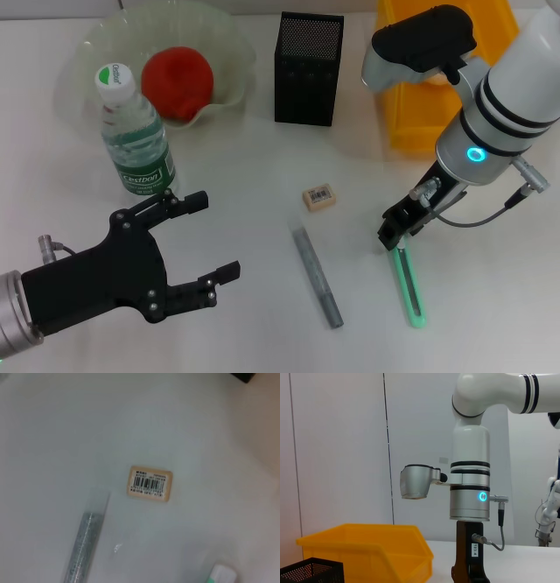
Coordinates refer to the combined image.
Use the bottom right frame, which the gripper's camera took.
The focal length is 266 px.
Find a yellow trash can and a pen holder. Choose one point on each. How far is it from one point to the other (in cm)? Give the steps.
Yellow trash can: pixel (368, 548), depth ≈ 42.7 cm
Pen holder: pixel (310, 570), depth ≈ 40.9 cm
Offset in the image plane ≈ 8.8 cm
Depth offset = 42.7 - 40.9 = 1.8 cm
Straight-line distance = sqrt(offset in the image plane^2 + depth offset^2) = sqrt(8.8^2 + 1.8^2) = 9.0 cm
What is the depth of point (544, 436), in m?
2.153
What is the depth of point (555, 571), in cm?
55.2
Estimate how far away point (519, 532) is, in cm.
224.2
